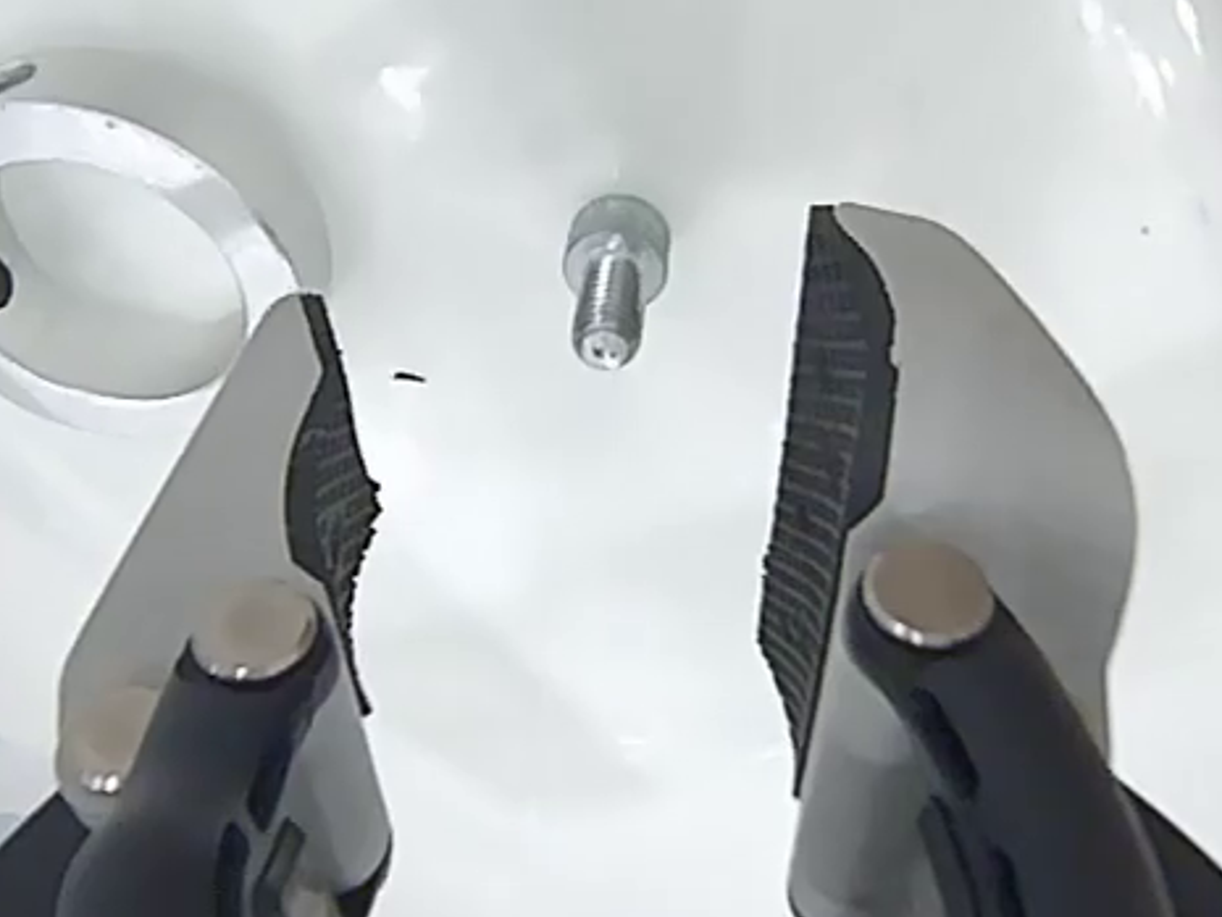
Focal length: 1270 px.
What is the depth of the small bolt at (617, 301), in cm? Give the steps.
Physical span ≈ 2.1 cm
Edges: (617, 195), (617, 369)
Span in the image = 369 − 195 = 174 px
Depth = focal length × physical span ÷ span in the image = 1270 × 2.1 ÷ 174 = 15.3 cm
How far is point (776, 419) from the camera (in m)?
0.177
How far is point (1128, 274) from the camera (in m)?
0.156
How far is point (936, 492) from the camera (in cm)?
9.6
